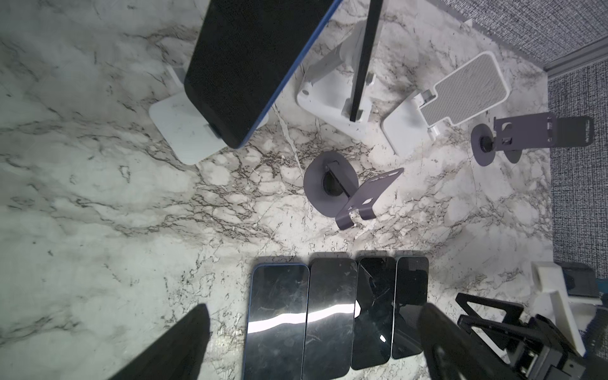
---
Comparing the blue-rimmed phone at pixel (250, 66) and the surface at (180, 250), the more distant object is the surface at (180, 250).
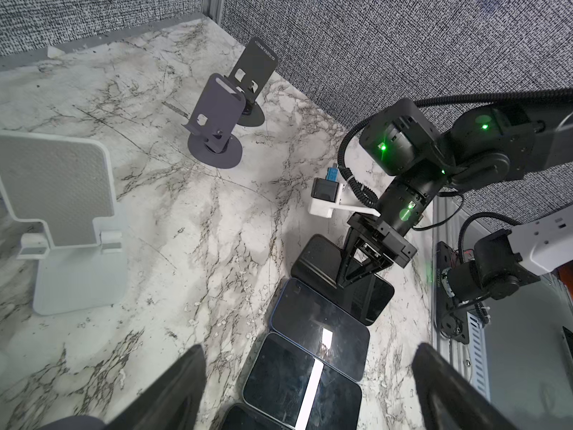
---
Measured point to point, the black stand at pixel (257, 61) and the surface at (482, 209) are 700 mm apart.
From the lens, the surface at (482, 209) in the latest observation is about 652 mm away.
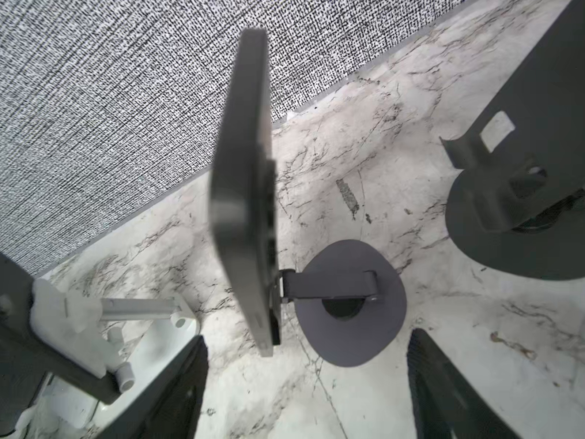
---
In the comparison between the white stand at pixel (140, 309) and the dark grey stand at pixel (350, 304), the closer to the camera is the dark grey stand.
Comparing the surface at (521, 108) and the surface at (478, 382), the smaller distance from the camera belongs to the surface at (521, 108).
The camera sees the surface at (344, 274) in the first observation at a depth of 290 mm.
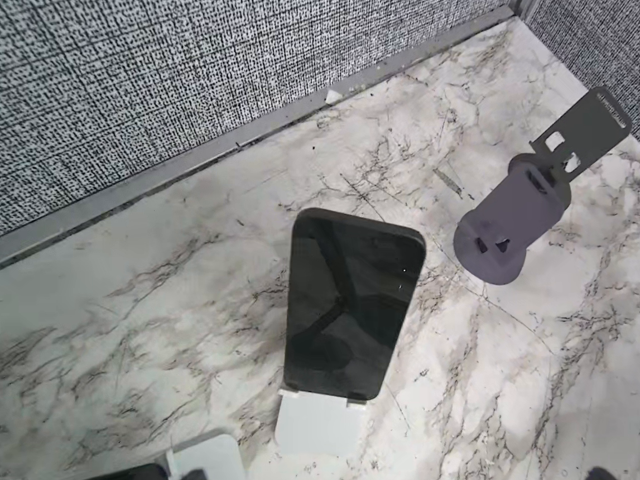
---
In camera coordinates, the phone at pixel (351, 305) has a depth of 222 mm.
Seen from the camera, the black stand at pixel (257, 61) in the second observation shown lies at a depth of 411 mm.
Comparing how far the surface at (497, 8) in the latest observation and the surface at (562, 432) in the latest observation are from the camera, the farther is the surface at (497, 8) in the latest observation.
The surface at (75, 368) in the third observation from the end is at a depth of 224 mm.
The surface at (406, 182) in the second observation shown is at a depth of 300 mm.
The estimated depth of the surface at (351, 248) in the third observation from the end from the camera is 317 mm.
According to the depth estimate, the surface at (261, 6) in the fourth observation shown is 383 mm from the camera.
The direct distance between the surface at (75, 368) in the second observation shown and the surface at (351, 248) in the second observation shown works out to 299 mm.
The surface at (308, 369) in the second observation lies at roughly 285 mm from the camera.
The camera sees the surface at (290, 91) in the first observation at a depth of 280 mm.
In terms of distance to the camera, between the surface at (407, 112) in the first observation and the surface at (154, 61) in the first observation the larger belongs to the surface at (407, 112) in the first observation.
